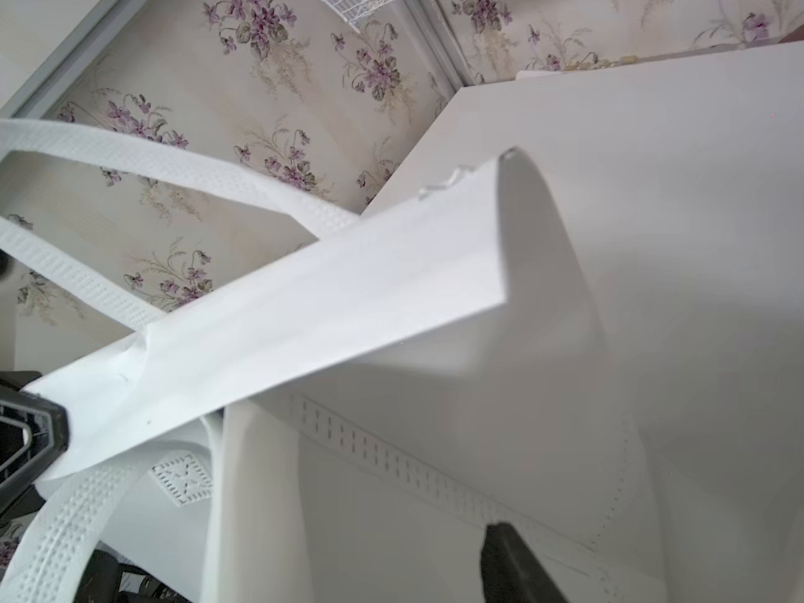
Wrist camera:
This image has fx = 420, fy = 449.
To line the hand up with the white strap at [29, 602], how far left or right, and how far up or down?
13.4 cm to the left, 7.6 cm down
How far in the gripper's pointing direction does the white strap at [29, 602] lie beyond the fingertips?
roughly 3.1 cm
